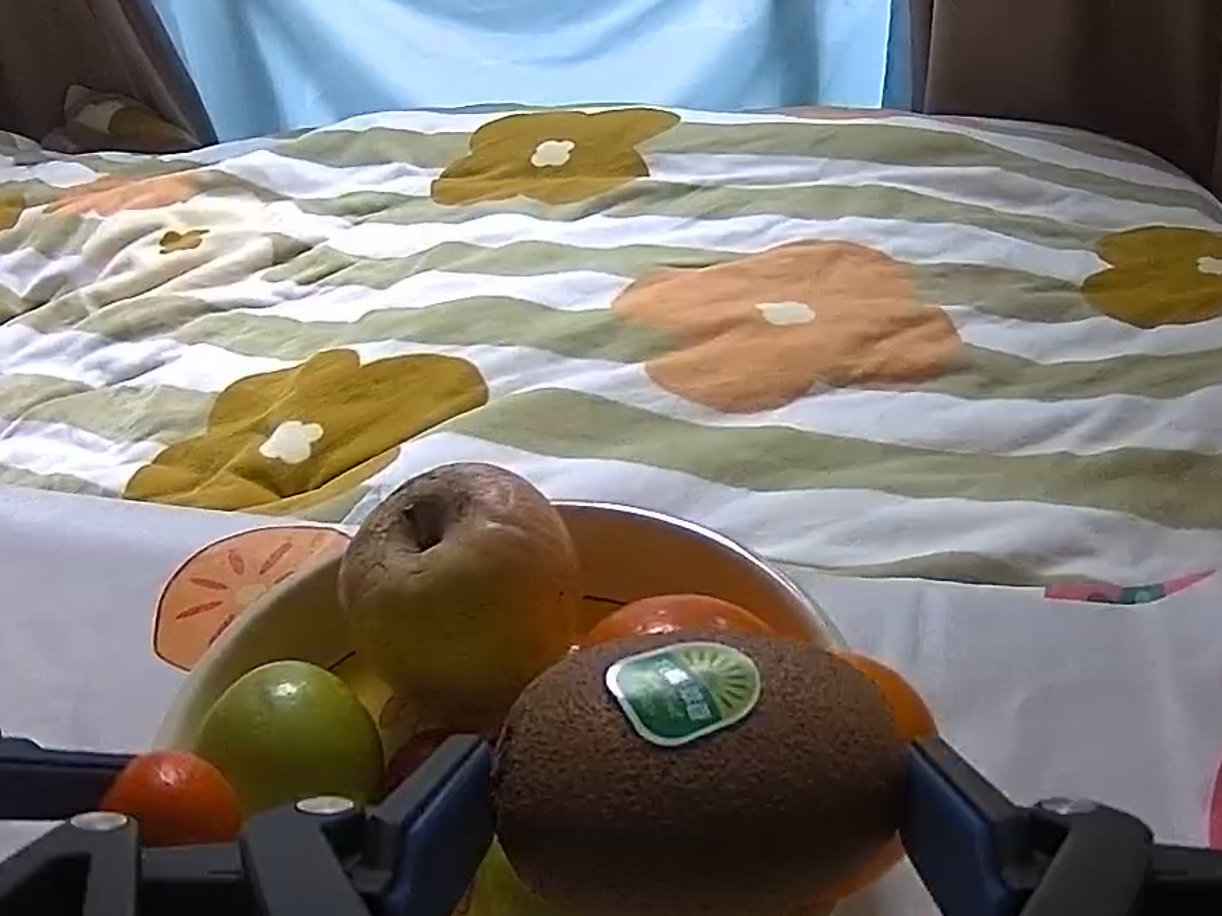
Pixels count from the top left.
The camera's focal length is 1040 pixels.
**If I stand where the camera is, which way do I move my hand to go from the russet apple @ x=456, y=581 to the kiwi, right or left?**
Right.

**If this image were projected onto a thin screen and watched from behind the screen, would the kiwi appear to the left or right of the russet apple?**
Left.

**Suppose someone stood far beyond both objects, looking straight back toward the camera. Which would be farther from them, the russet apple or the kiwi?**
The kiwi.

